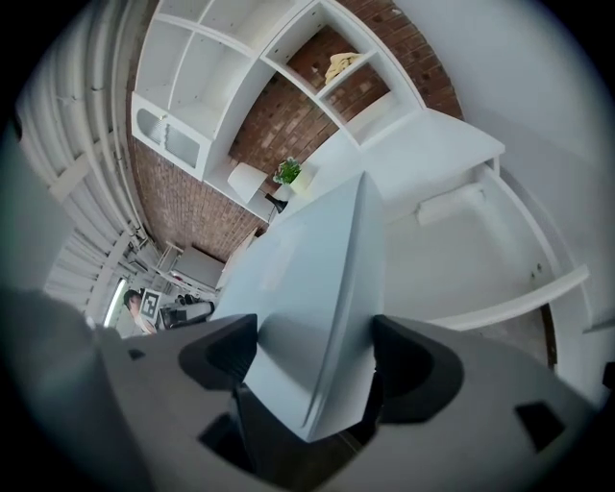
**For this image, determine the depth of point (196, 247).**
223 cm

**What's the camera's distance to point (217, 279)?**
224 cm

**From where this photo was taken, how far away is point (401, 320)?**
7 cm

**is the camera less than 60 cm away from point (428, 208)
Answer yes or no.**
yes

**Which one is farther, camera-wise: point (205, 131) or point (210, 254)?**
point (210, 254)

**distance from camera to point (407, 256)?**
25 cm

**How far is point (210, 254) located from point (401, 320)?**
299 cm

